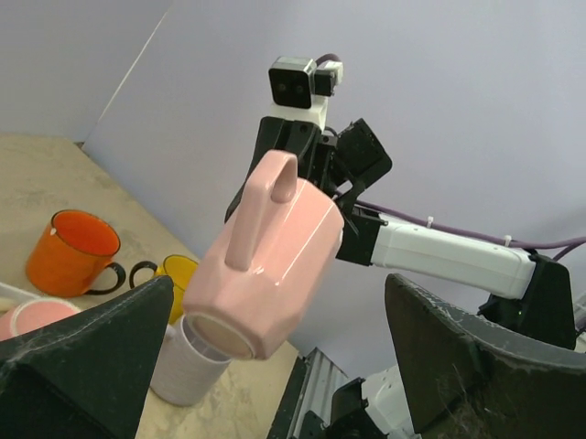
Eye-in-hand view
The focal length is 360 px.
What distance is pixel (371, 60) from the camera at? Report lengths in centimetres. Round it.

Around 70 centimetres.

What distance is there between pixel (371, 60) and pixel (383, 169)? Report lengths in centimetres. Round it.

Around 41 centimetres.

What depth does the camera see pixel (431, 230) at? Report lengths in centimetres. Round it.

Pixel (431, 230) sits about 41 centimetres away.

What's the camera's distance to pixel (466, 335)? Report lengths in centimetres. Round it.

8 centimetres from the camera.

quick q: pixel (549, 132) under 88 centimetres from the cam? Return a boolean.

true

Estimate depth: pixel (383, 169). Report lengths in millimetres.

About 383 millimetres.

